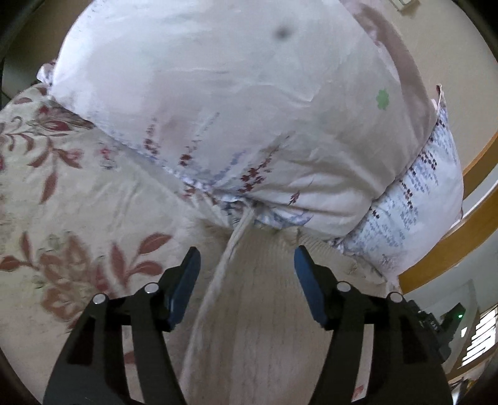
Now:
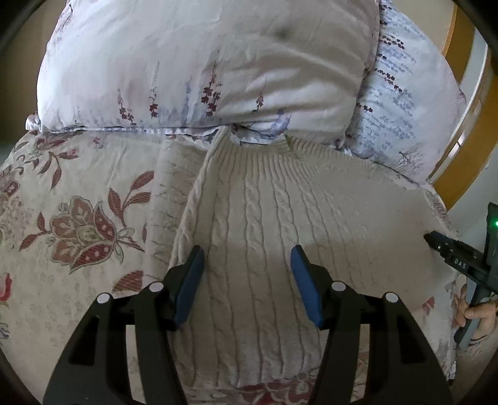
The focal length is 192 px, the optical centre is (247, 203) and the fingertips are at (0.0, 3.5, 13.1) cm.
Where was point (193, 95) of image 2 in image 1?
[236, 169]
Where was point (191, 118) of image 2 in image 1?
[220, 185]
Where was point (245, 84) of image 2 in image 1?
[290, 179]
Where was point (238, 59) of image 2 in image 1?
[300, 154]
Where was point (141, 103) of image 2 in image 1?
[173, 146]
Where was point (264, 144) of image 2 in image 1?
[275, 228]
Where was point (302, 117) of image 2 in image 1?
[321, 220]
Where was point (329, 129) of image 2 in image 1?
[337, 233]
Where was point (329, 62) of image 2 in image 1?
[371, 177]
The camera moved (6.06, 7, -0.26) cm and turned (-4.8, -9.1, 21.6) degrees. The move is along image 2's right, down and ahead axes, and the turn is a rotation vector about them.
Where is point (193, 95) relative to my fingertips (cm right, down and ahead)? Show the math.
Same point in image 1: (236, 169)
Lens distortion: too large to triangulate
Depth: about 17.6 cm
Right of the camera: about -5.8 cm
Down from the camera: about -11.5 cm
Offset = (right, down, depth) - fingertips = (-5.8, -11.5, 17.6) - (0.0, 3.5, 13.1) = (-5.8, -15.0, 4.5) cm
Is that point where the fingertips would close? no
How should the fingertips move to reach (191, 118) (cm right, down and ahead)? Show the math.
Same point in image 1: (220, 185)
Lens distortion: too large to triangulate
Depth: about 20.2 cm
Right of the camera: about -6.6 cm
Down from the camera: about -9.9 cm
Offset = (right, down, depth) - fingertips = (-6.6, -9.9, 20.2) - (0.0, 3.5, 13.1) = (-6.6, -13.4, 7.1) cm
Is that point where the fingertips would close? no
